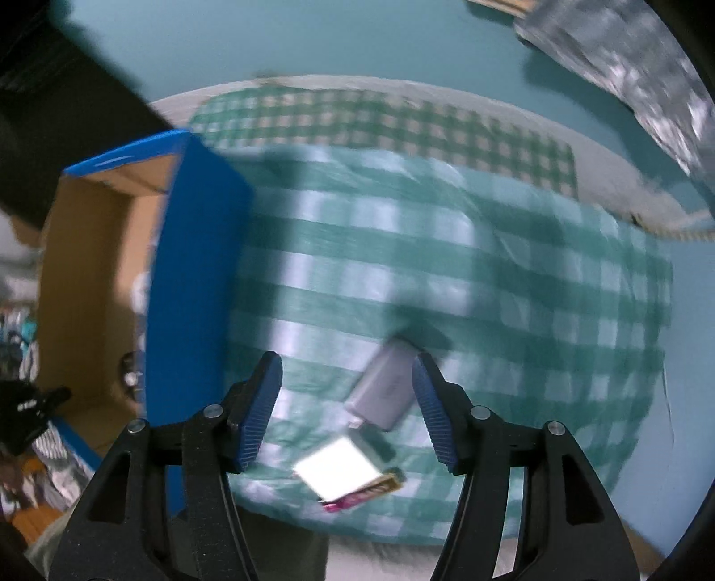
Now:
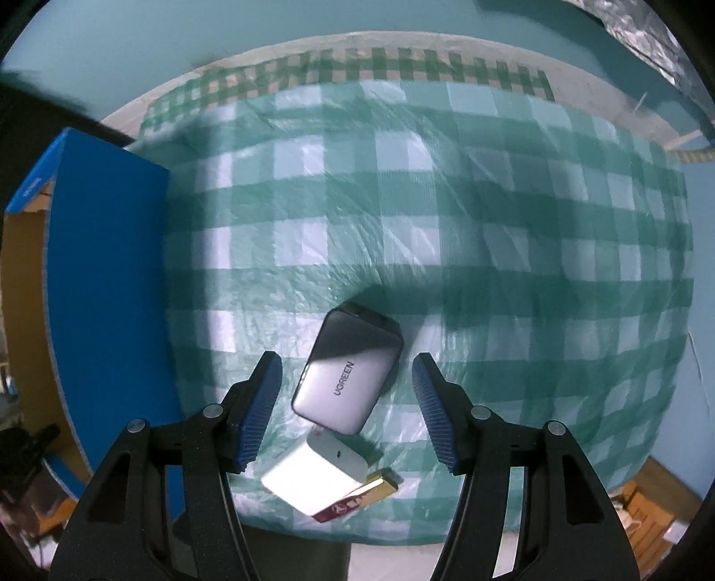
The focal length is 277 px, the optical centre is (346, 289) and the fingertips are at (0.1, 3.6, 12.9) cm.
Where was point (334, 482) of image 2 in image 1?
[356, 472]
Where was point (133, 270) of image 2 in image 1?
[214, 270]
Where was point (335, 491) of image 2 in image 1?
[357, 480]
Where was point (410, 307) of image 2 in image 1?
[440, 343]
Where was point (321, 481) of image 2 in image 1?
[345, 471]
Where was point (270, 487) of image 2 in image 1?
[300, 474]
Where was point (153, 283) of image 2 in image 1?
[225, 285]
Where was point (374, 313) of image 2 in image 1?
[413, 344]
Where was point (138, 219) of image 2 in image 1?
[225, 227]
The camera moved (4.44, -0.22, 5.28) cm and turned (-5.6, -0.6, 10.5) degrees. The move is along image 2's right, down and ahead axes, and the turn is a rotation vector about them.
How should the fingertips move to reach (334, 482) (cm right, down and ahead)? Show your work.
Same point in image 1: (356, 472)
Lens distortion: too large to triangulate
Estimated depth ≈ 14.5 cm
Right of the camera ≈ -0.8 cm
Down from the camera ≈ 12.2 cm
From the fingertips = (right, down, depth) − fingertips = (-0.8, 12.2, 14.5) − (0.1, 3.6, 12.9) = (-0.9, 8.6, 1.6) cm
Between the fingers? no
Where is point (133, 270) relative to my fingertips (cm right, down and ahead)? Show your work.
Same point in image 1: (214, 270)
Lens distortion: too large to triangulate
Estimated depth ≈ 15.4 cm
Right of the camera ≈ -15.2 cm
Down from the camera ≈ -1.4 cm
From the fingertips = (right, down, depth) − fingertips = (-15.2, -1.4, 15.4) − (0.1, 3.6, 12.9) = (-15.3, -5.0, 2.5) cm
Between the fingers? no
